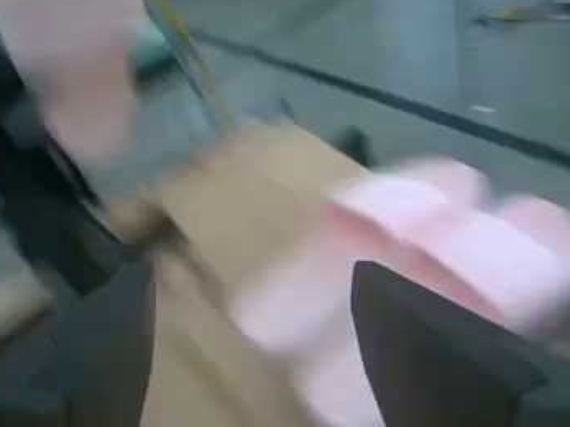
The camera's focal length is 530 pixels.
How far back from the lens is the point at (332, 0)?
a) 75.3in
b) 133.6in
=> b) 133.6in
Find the depth of the point at (459, 352).
a) 6.3in
b) 2.9in
=> b) 2.9in
camera to the point at (56, 334) longer than camera to the point at (564, 220)?
a) No
b) Yes
=> a) No
Depth of the point at (229, 363) from the viewer?
a) 24.9in
b) 52.9in
c) 11.7in
d) 112.7in
=> a) 24.9in
Going by depth from the camera, is the point at (500, 166) the nearer one relative to the point at (506, 348)?
a) No
b) Yes
=> a) No
If I drew a straight line from the point at (564, 220) to the point at (459, 352), how long would it be?
a) 9.9in
b) 25.5in
c) 6.1in
d) 15.8in
=> d) 15.8in
